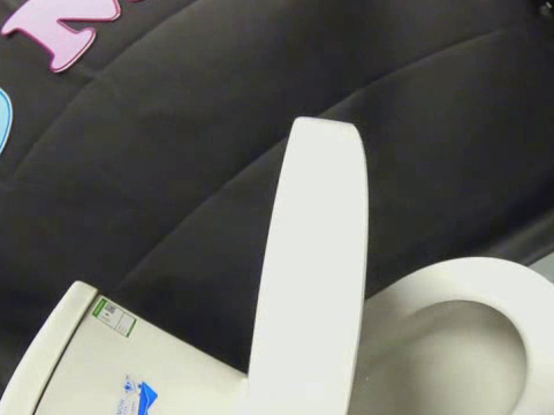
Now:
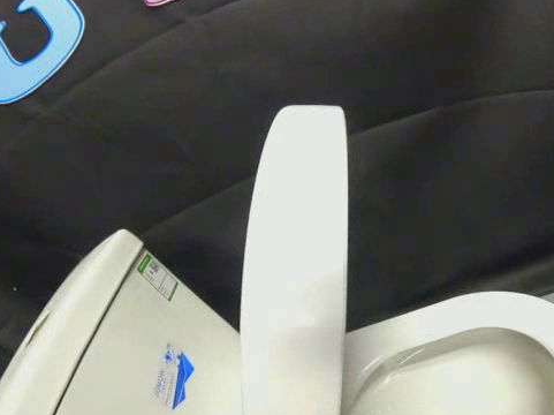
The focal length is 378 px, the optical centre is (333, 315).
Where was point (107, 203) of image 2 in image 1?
[81, 259]
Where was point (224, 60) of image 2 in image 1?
[137, 104]
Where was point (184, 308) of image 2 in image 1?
[144, 341]
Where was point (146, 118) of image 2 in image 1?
[91, 173]
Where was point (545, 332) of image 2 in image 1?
[507, 296]
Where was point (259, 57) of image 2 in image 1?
[167, 92]
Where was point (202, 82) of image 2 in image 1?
[126, 129]
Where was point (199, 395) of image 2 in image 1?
out of view
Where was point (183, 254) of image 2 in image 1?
[165, 290]
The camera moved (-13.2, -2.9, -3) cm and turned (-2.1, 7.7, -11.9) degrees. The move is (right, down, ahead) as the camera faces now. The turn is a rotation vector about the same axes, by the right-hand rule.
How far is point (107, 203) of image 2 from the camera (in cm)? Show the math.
Same point in image 1: (81, 259)
Lens distortion: too large to triangulate
Estimated depth ≈ 64.0 cm
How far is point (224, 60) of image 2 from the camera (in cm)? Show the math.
Same point in image 1: (137, 104)
Lens distortion: too large to triangulate
Estimated depth ≈ 47.7 cm
